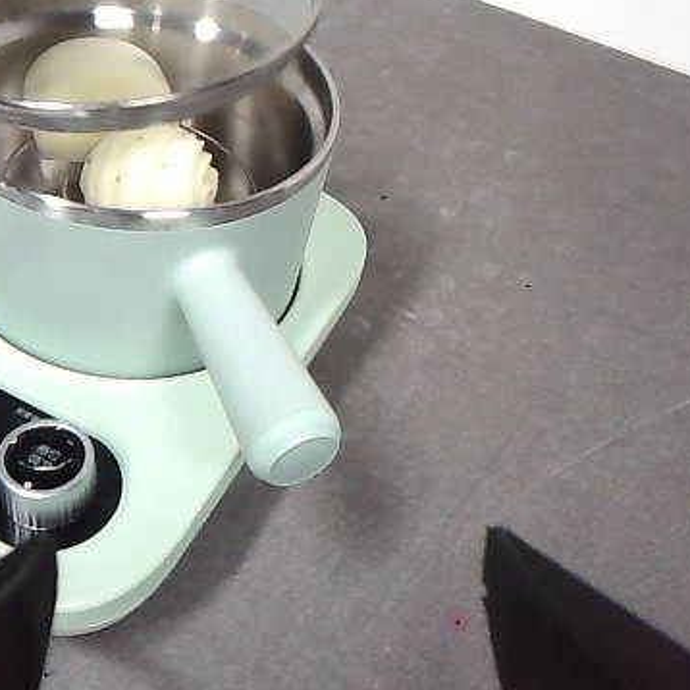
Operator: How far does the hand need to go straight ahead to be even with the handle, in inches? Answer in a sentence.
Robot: The forward offset of the handle from the gripper's fingertips along the gripper's axis is 5.7 inches.
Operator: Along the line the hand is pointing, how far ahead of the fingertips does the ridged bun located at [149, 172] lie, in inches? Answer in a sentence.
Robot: The forward distance from the fingertips along the approach axis to the ridged bun located at [149, 172] is 9.0 inches.
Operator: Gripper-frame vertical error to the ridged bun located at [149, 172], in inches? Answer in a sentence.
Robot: To line the gripper up with the ridged bun located at [149, 172] in its own frame, it must move 0.6 inches up.
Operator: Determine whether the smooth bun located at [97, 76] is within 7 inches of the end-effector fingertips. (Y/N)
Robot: N.
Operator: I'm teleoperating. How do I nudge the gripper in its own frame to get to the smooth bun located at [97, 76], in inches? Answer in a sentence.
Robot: Using the gripper's own axes, the move from the fingertips to the smooth bun located at [97, 76] is 2.8 inches left, 1.9 inches up and 10.5 inches forward.
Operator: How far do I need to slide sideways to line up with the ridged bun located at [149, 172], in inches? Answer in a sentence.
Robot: The sideways correction needed to align the end effector with the ridged bun located at [149, 172] is 1.8 inches left.
